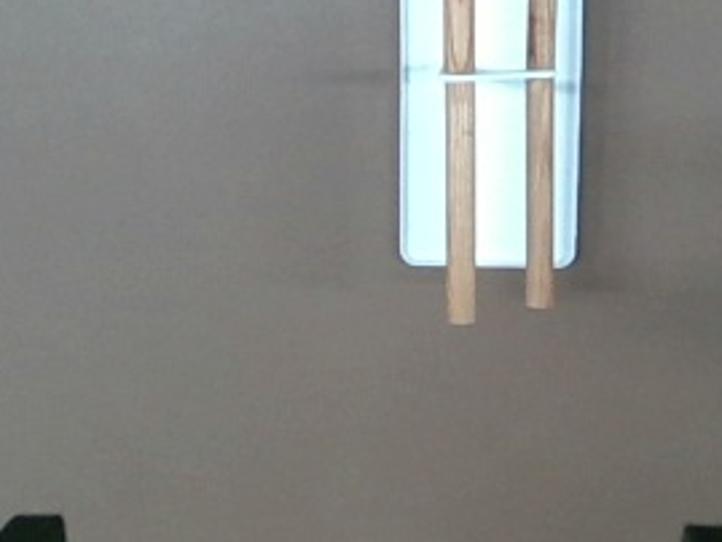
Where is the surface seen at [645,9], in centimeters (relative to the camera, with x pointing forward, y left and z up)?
(59.5, -16.8, 15.5)

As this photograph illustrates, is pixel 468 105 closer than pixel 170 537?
Yes

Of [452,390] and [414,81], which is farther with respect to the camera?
[452,390]

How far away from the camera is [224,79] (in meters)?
0.64

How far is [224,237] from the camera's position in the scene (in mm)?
658

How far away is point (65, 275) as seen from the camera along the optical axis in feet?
2.22

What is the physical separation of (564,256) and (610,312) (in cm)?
4.8

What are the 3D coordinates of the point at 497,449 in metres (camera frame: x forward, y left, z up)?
(0.668, -0.088, -0.113)

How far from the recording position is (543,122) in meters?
0.53

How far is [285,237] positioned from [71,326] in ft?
0.50

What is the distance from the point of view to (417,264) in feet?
2.10

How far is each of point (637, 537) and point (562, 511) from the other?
0.169 ft

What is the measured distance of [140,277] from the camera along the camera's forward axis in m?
0.67

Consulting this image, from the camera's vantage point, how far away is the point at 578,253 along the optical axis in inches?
24.93

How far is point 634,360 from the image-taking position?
2.113 ft

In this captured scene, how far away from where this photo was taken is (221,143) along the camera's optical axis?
2.114ft

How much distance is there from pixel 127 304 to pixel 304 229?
0.12m

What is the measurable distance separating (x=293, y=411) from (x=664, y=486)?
0.789 feet

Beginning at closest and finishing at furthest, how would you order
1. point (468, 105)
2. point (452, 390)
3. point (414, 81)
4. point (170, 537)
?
point (468, 105) < point (414, 81) < point (452, 390) < point (170, 537)

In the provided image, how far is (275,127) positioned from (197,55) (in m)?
0.06

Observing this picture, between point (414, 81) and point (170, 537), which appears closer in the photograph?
point (414, 81)

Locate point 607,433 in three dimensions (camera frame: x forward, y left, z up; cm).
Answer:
(65.7, -15.7, -10.2)

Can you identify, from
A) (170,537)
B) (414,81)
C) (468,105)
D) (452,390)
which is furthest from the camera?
(170,537)
